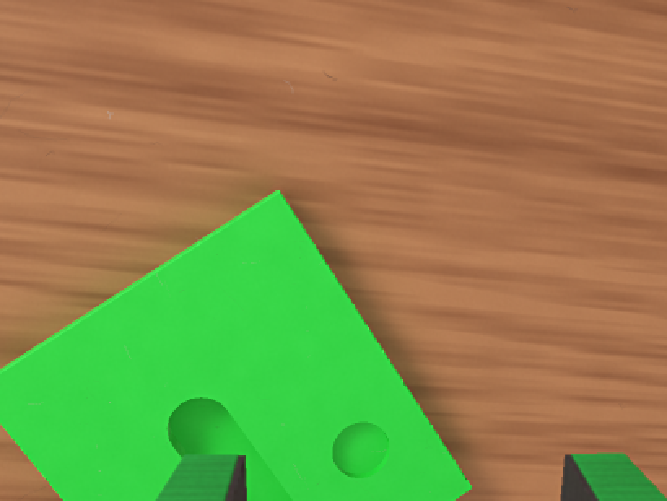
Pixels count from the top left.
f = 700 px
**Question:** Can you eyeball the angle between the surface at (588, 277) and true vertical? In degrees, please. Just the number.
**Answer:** 90

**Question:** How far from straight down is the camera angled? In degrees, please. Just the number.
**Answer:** 10

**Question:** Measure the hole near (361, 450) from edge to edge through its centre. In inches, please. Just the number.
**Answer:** 0.8

